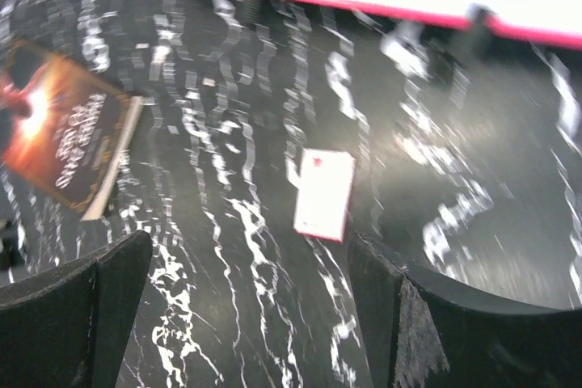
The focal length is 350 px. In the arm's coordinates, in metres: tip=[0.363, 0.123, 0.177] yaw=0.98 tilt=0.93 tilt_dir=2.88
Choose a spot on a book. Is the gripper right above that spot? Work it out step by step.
Book: pixel (58, 127)
Where the gripper would land: (326, 216)
Gap right in the picture ≈ -0.302 m
Gap up in the picture ≈ 0.096 m
Picture right, in the arm's axes = (cos(yaw), sin(yaw)) = (cos(0.98), sin(0.98)) = (0.557, 0.830)
Picture up, in the arm's axes = (-sin(yaw), cos(yaw)) = (-0.830, 0.557)
Move = gap right × picture right + gap up × picture up = -0.302 × (0.557, 0.830) + 0.096 × (-0.830, 0.557) = (-0.248, -0.197) m
New position = tip + move = (0.363, 0.123) + (-0.248, -0.197) = (0.115, -0.074) m
Length of the move = √((-0.248)² + (-0.197)²) = 0.317 m
Lined up (within 0.02 m)? 0.317 ≥ 0.02, so no
